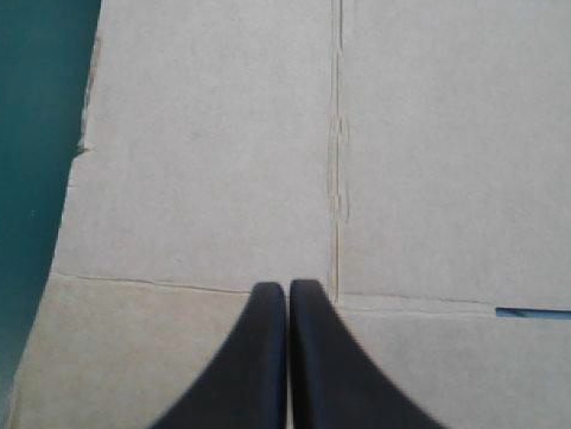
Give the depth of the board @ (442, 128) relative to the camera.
0.243 metres
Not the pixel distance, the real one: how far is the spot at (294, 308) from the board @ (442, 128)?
0.162 metres
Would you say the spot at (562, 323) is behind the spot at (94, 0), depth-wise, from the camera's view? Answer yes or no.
no
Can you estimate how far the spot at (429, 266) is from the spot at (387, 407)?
0.157 metres
